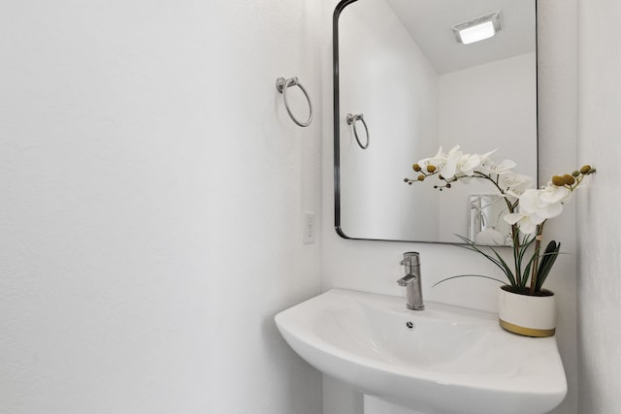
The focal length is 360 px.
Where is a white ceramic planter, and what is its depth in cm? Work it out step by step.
Position in the image: (527, 313)
Opposite edges: (498, 306), (555, 321)
Size in the image = sqrt((555 - 498)^2 + (321 - 306)^2) = 59 px
True size: about 13.0 cm
Distance from the camera = focal length * true size / size in the image = 360 * 13.0 / 59 = 79.3 cm
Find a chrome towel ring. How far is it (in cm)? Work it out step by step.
Position in the image: (283, 91)
Opposite edges: (282, 78), (308, 125)
Size in the image = sqrt((308 - 282)^2 + (125 - 78)^2) = 54 px
True size: about 15.2 cm
Distance from the camera = focal length * true size / size in the image = 360 * 15.2 / 54 = 101.3 cm
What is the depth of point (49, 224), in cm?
58.9
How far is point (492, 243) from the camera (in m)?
0.961
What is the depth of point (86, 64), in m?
0.625
